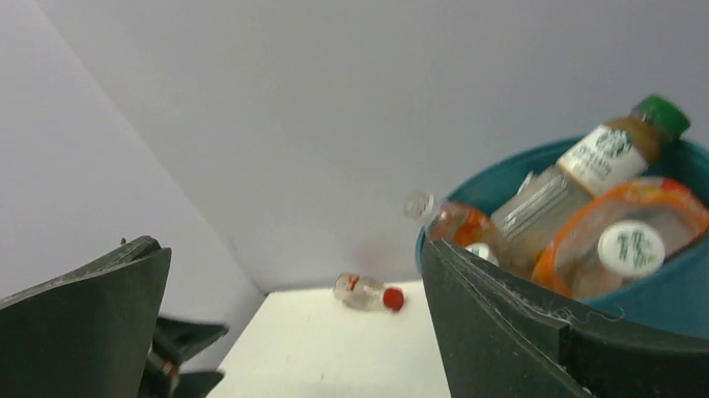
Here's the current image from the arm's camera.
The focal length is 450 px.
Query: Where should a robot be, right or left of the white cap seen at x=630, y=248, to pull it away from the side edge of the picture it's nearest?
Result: left
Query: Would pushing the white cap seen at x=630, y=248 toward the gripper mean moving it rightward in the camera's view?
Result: no
